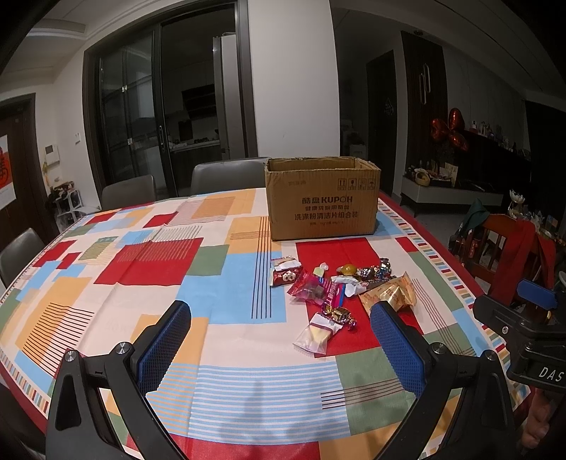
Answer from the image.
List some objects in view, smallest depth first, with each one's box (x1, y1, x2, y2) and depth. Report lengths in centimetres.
clear plastic snack packet: [293, 313, 342, 355]; 25.0 cm
gold wrapped candy: [359, 272, 416, 315]; 26.3 cm
red snack packet: [288, 270, 336, 306]; 30.8 cm
gold wrapped candy: [337, 264, 357, 276]; 35.4 cm
red snack packet: [270, 257, 303, 287]; 35.7 cm
cardboard box: [265, 157, 381, 241]; 41.9 cm
gray chair: [101, 175, 156, 211]; 84.4 cm
gray chair: [191, 157, 268, 195]; 86.8 cm
red balloon: [431, 118, 450, 142]; 183.1 cm

